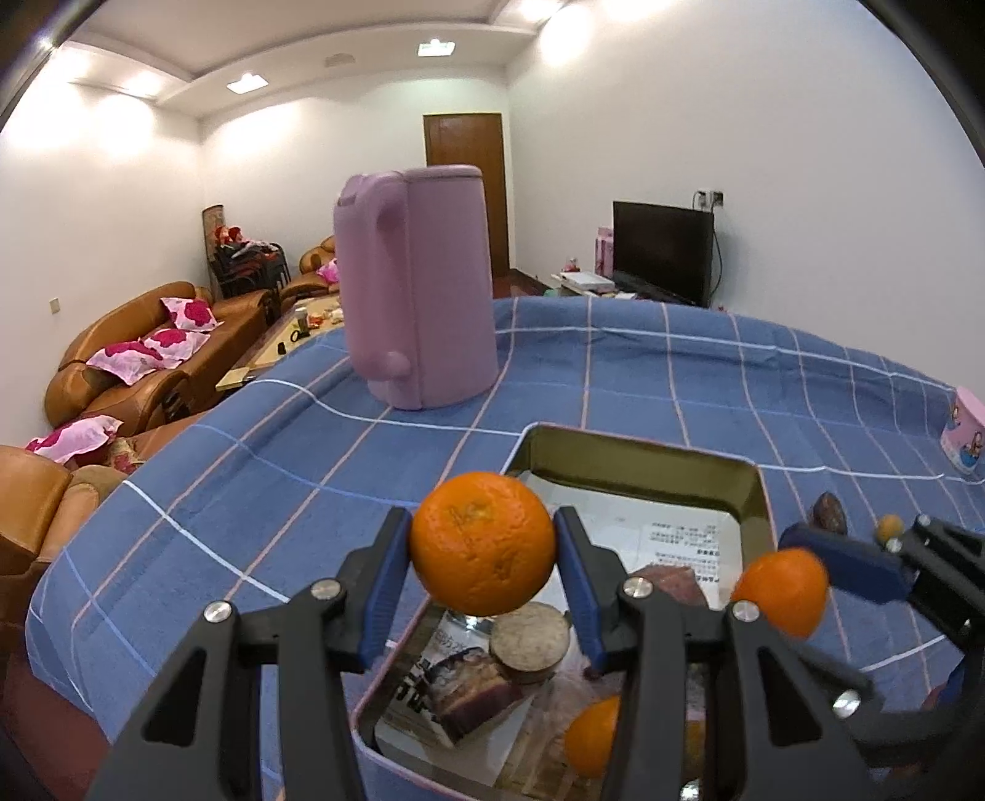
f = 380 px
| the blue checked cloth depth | 229 mm |
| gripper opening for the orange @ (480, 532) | 43 mm |
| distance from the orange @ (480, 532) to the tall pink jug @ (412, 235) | 246 mm |
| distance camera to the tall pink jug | 264 mm |
